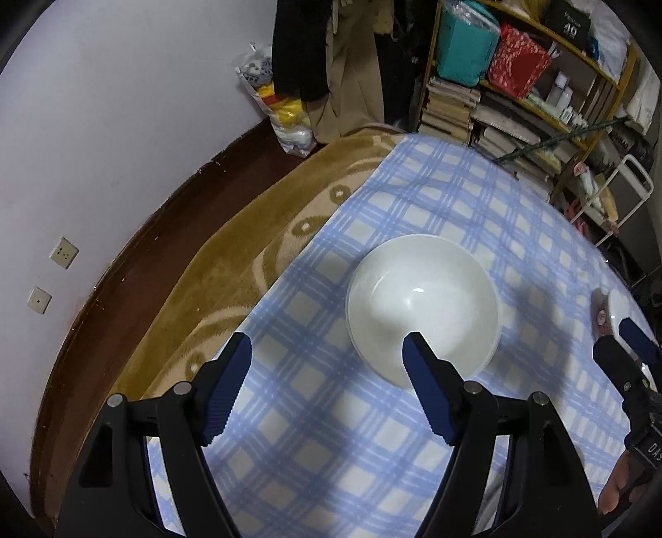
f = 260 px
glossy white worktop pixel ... No glossy white worktop in this image
farther from lens, the large white ceramic bowl or the spot at pixel (375, 399) ... The large white ceramic bowl
3D distance between the spot at pixel (282, 68) and the blue-checked worktop at pixel (435, 215) ... 72.6 centimeters
